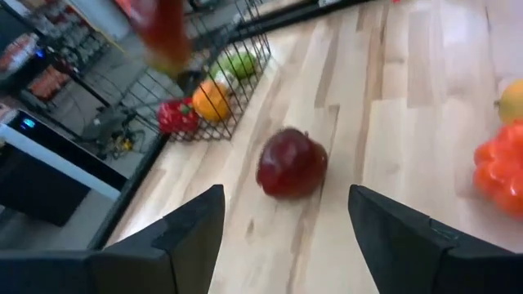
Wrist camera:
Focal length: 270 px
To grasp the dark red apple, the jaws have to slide right.
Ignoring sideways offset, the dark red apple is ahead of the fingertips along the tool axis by 6.4 inches.
